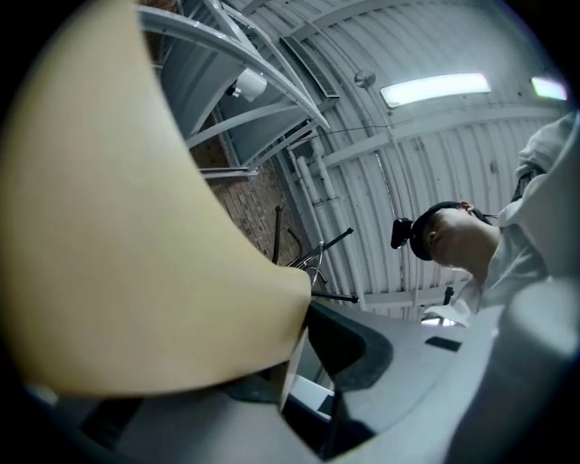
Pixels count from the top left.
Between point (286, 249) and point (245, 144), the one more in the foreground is point (245, 144).
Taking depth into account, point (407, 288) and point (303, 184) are 6.4 feet apart.
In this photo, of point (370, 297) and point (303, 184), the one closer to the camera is point (303, 184).
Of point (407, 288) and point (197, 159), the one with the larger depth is point (407, 288).
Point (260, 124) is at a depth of 2.2 feet.
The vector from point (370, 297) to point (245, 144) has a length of 7.6 feet.
